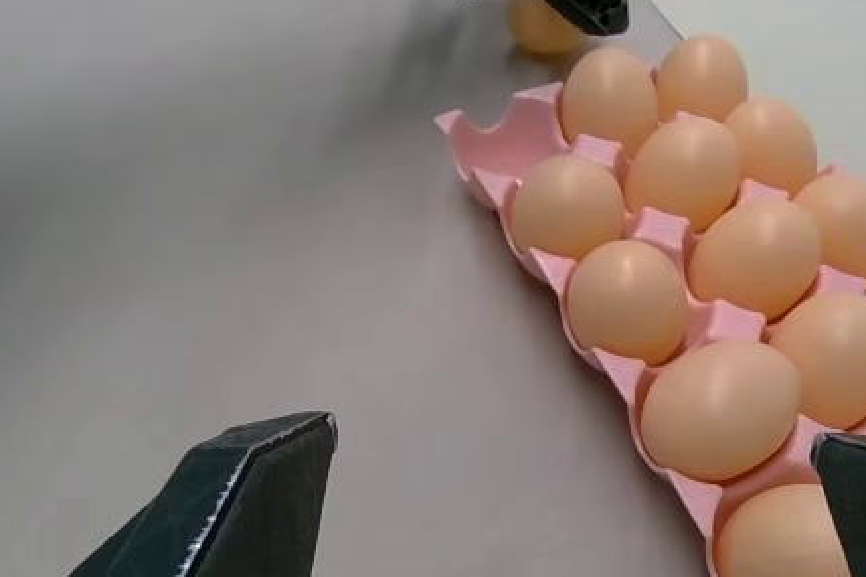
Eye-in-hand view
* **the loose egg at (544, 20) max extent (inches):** 1.4
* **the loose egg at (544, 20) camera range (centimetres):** 36.9
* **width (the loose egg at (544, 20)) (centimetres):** 2.3
